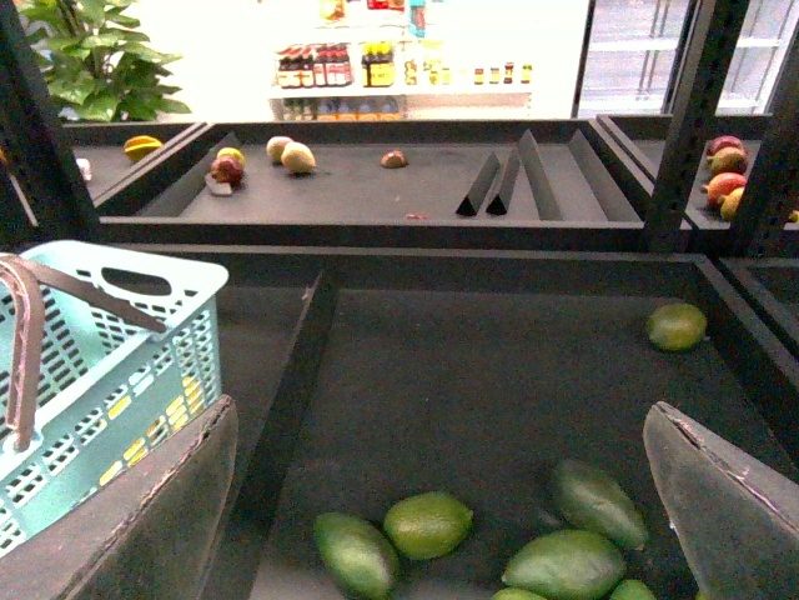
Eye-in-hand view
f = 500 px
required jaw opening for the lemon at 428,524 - 7.0 cm.
